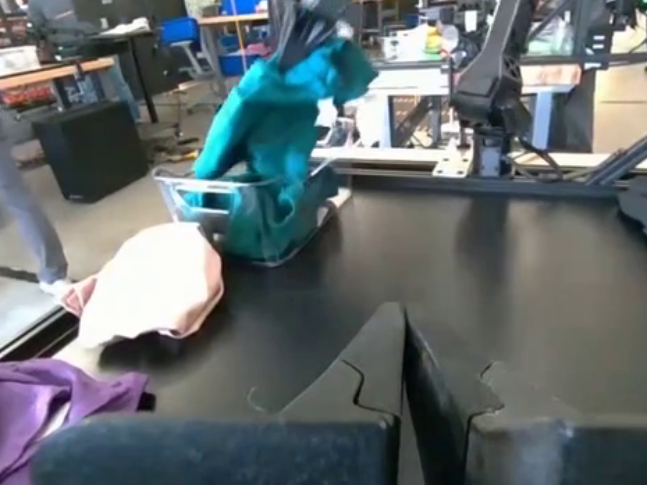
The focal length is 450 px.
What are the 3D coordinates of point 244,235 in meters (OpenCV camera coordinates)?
(-0.088, -0.008, 0.520)

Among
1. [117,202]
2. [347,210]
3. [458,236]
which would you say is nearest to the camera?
[458,236]

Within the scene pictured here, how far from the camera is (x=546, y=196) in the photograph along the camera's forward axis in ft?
1.918

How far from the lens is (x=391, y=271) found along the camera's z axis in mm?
478

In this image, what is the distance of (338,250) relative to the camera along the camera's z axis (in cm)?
53.4

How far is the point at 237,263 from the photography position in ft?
1.781

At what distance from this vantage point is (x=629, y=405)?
0.288 m

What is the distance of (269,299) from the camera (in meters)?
0.466

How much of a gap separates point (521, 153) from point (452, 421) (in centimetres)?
69.3

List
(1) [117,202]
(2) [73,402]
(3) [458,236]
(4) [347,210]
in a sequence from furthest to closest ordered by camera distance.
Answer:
(1) [117,202] > (4) [347,210] > (3) [458,236] > (2) [73,402]

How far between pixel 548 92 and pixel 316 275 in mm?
1399

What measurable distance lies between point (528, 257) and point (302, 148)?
272mm

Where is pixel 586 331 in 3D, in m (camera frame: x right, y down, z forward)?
(0.219, 0.074, 0.356)

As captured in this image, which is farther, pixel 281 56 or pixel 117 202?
pixel 117 202

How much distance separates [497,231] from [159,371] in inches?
15.29

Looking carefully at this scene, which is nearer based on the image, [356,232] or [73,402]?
[73,402]

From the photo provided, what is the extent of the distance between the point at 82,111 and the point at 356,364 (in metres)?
3.770

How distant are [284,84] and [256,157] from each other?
9.1 centimetres

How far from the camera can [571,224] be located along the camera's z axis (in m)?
0.514

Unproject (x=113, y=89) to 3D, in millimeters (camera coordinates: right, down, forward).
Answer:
(-1716, -1257, 3873)

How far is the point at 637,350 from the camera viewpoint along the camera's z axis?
0.329 metres

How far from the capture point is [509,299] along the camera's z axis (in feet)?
1.337

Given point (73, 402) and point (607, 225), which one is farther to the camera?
point (607, 225)
